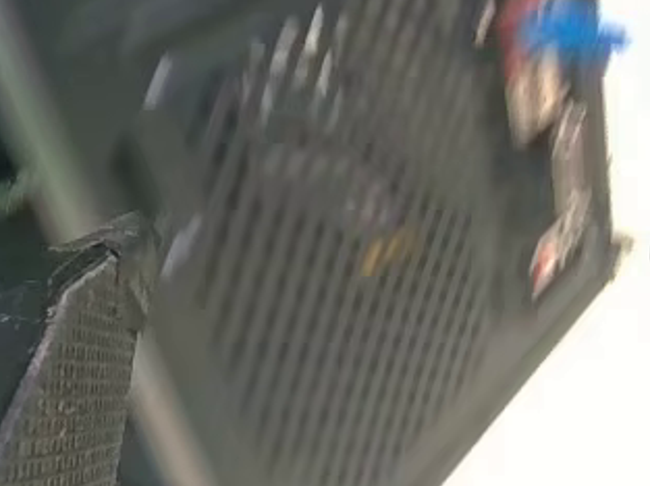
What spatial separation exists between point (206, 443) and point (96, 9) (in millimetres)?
96

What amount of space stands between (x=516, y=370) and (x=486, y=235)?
0.063m

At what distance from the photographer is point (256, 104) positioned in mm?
167

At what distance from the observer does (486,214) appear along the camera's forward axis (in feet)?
0.800

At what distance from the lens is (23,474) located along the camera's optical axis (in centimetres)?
6.6

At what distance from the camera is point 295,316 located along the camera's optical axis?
7.62 inches

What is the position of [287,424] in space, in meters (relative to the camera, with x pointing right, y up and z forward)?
(-0.009, -0.044, 0.202)

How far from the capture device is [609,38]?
226 mm

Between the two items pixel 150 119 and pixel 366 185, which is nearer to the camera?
pixel 150 119

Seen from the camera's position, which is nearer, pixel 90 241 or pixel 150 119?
pixel 90 241

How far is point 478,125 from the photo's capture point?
0.229 meters

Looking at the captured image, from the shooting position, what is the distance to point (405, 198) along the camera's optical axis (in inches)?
8.40

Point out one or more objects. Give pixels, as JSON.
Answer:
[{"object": "mesh vent", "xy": [362, 198]}]

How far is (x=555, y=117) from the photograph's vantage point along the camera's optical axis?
0.855 feet

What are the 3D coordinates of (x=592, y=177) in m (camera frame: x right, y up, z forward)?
(0.096, 0.024, 0.292)

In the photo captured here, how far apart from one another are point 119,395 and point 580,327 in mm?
249

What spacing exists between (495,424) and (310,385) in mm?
105

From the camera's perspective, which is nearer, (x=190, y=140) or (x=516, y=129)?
(x=190, y=140)
